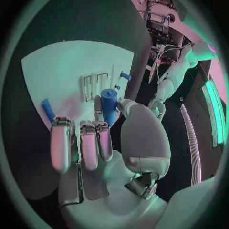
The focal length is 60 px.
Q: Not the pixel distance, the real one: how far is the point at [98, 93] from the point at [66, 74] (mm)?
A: It's about 100mm.
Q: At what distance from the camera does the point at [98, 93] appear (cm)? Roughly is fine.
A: It's 19cm away.
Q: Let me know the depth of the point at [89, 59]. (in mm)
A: That's 125mm.
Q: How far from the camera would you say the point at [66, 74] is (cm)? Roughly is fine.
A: Close to 10cm.
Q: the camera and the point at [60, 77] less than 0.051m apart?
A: No.
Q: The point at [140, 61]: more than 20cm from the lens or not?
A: Yes.
